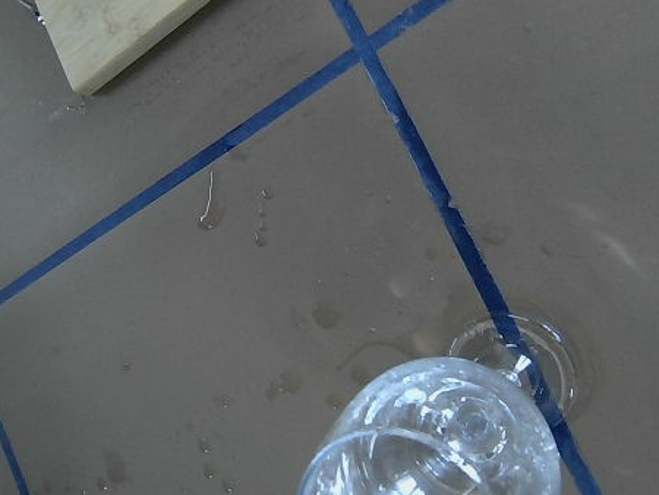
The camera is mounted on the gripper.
Q: Could you check which is nearer to the camera, point [295, 63] or point [107, 284]?
A: Point [295, 63].
Q: Give me the depth of point [437, 177]. Use cm.
A: Around 38.3 cm.
Q: Does point [243, 101] lie beyond 90 cm of the camera?
A: No.
Q: Camera distance of point [223, 339], in cm?
A: Around 44.4 cm.
Q: Estimate depth: point [191, 27]. Use cm.
A: Around 44.1 cm.
